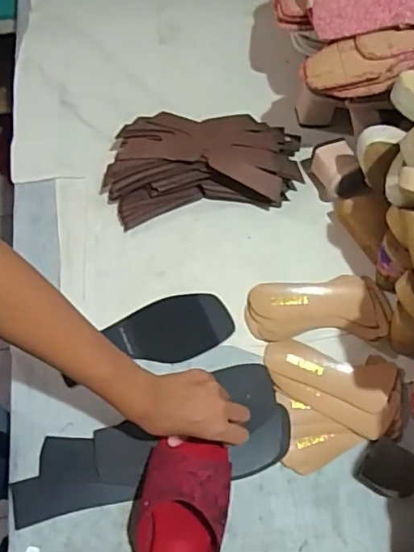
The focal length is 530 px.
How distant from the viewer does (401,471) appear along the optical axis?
0.577 m

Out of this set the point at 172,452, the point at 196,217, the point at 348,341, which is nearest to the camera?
the point at 172,452

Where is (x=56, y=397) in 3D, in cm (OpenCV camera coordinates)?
(-17.0, 13.8, 61.9)

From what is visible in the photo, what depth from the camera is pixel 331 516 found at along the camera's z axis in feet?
1.891

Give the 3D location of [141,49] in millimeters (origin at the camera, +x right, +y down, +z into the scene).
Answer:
(-100, -353, 829)

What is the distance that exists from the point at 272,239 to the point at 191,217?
0.113 metres

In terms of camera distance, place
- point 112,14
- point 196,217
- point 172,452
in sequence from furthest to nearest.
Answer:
point 112,14
point 196,217
point 172,452

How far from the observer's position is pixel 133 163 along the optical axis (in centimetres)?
69.1

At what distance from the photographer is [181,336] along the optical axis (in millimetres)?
651

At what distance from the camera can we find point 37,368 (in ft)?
2.043

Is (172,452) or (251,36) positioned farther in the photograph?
(251,36)

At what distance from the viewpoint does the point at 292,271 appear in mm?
679

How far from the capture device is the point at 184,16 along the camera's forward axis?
34.84 inches

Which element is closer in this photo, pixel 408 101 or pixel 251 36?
pixel 408 101

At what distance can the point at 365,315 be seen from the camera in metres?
0.644

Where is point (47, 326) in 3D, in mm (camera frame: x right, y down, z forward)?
(-122, 38, 418)

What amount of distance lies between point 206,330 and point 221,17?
21.73 inches

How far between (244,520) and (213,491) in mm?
72

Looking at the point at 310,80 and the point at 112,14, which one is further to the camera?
the point at 112,14

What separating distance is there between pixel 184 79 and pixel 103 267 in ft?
1.138

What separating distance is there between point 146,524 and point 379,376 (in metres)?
0.310

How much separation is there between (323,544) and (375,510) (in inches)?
2.75

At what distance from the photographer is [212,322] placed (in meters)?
0.660
